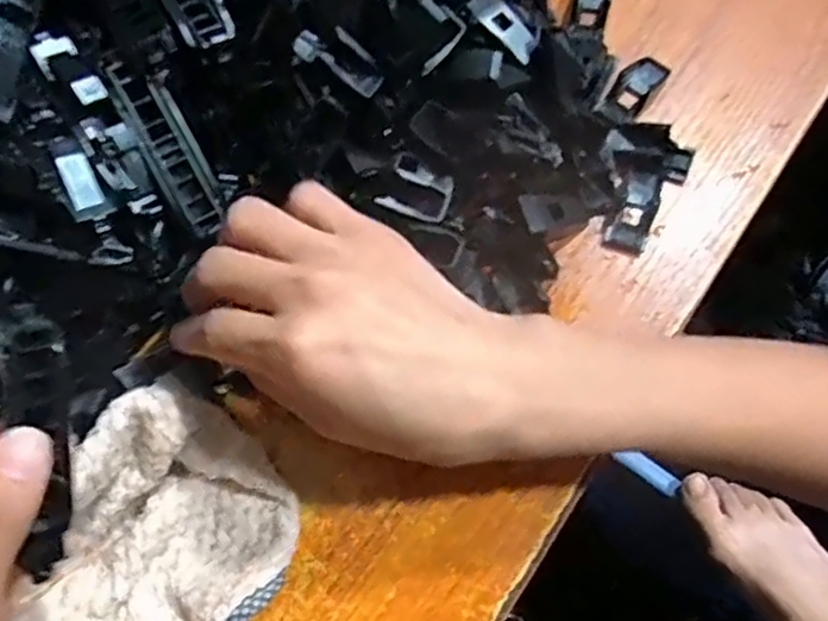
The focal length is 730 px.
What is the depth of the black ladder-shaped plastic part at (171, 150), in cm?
29.3
